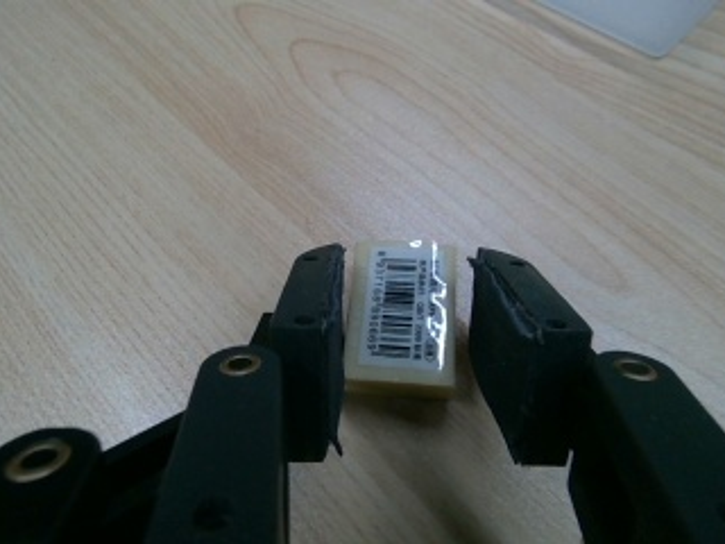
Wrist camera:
Which is the more distant of the barcode label near (399, 316) and the surface at (78, 64)? Answer in a sentence. Answer: Of the two, the barcode label near (399, 316) and the surface at (78, 64), the farther is the surface at (78, 64).
If I'm looking through this camera, how far away is the surface at (606, 327)? Answer in a sentence. Answer: The camera's distance to the surface at (606, 327) comes out to 0.112 m.
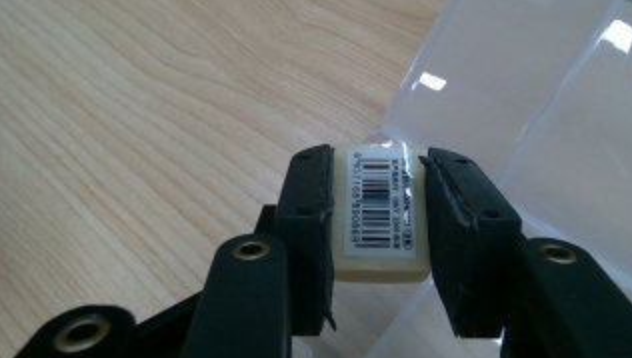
Which is the more distant of the small cream-white block near (381, 221) and the wooden table near (121, 81)? Answer in a sentence. Answer: Of the two, the small cream-white block near (381, 221) and the wooden table near (121, 81), the farther is the wooden table.
If I'm looking through this camera, how far away is the surface at (149, 63)? Answer in a sentence. Answer: The camera's distance to the surface at (149, 63) comes out to 0.198 m.
